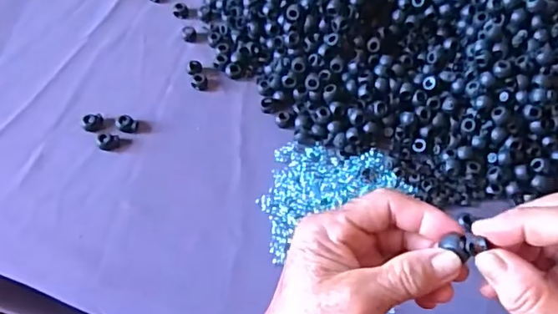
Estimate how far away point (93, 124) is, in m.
0.480
